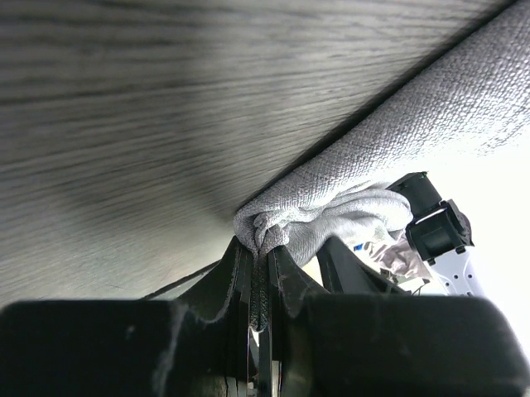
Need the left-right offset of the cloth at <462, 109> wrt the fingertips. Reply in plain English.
The side-to-side move that centers the gripper on the cloth at <462, 109> is 2.3 in right.

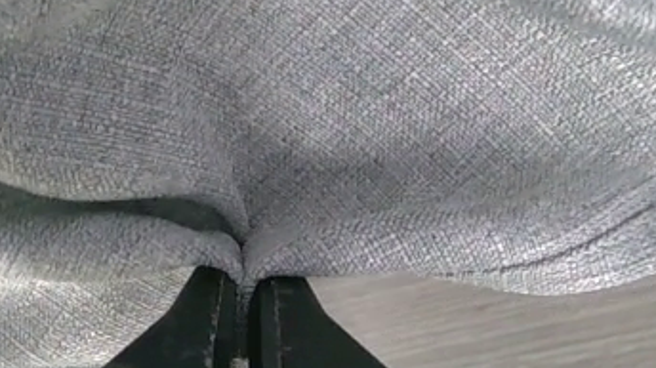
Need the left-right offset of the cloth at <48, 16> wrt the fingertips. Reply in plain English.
The side-to-side move that centers the gripper on the cloth at <48, 16> is 1.3 in left.

